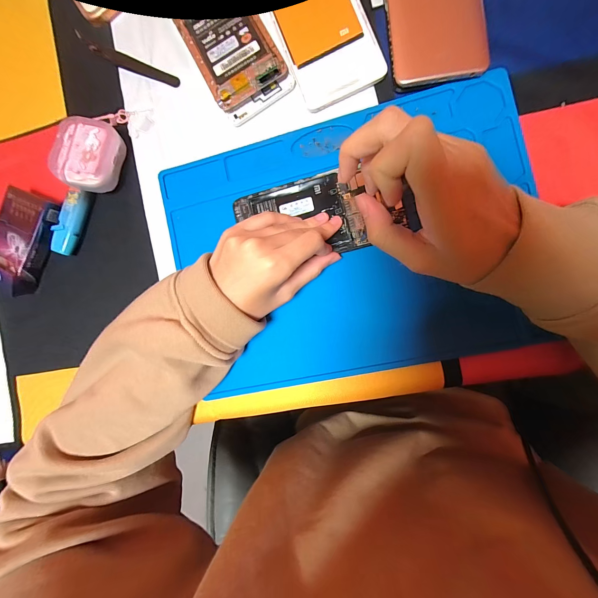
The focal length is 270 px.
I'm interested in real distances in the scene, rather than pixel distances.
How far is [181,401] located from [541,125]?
37.1 cm

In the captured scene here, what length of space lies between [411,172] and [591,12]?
0.278m

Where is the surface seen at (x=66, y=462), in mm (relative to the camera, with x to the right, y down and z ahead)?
(-192, 135, 222)

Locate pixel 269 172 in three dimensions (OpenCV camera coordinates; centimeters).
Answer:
(-2.8, -12.0, 25.6)

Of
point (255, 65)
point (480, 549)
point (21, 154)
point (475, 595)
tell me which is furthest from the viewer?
point (21, 154)

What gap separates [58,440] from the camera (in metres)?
0.221

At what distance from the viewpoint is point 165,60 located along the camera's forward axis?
0.884ft

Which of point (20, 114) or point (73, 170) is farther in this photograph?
point (20, 114)

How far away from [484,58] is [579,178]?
126 mm

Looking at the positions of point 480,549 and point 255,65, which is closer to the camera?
point 480,549

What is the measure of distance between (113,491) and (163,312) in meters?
0.168

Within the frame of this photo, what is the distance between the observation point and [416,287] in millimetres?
233

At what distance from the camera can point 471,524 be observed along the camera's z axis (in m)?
0.229

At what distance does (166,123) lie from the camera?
10.66 inches

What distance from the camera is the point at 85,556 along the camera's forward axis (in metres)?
0.197

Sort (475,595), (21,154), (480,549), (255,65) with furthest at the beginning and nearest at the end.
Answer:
(21,154) > (255,65) > (480,549) > (475,595)

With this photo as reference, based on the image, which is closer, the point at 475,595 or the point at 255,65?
the point at 475,595

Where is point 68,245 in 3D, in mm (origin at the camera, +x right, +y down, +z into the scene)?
(-234, -55, 273)

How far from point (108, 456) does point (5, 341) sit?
0.202 meters

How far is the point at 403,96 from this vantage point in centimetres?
23.8

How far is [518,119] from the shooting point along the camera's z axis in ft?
0.728

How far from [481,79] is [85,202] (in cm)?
38.2

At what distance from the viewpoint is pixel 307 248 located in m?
0.191
